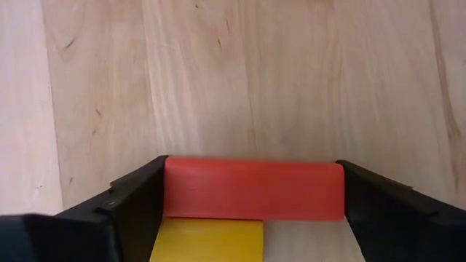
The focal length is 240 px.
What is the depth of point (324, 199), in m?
0.10
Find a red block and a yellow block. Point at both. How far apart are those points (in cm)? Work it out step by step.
Red block: pixel (253, 190), depth: about 9.6 cm
Yellow block: pixel (207, 240), depth: about 9.3 cm
Gap across the image: about 2.7 cm
Depth gap = 9.6 - 9.3 = 0.3 cm
Total distance = sqrt(gap across the image^2 + depth gap^2) = sqrt(2.7^2 + 0.3^2) = 2.7 cm
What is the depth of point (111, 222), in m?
0.07
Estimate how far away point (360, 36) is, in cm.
11.2
